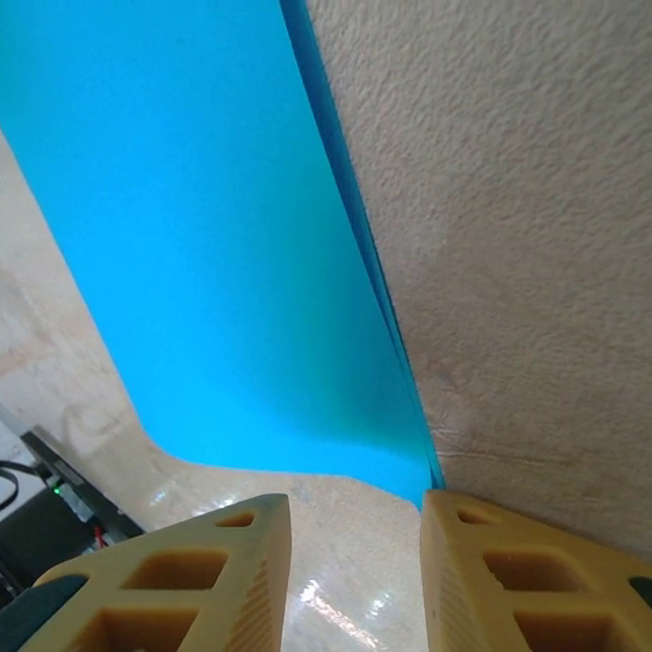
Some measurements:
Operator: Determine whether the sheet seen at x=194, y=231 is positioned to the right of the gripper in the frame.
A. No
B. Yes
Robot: A
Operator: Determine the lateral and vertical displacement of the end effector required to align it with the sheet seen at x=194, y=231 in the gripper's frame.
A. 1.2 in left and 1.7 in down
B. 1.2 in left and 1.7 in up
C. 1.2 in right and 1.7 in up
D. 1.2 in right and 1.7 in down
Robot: B
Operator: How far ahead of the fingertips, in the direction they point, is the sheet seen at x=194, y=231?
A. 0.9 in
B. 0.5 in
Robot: A
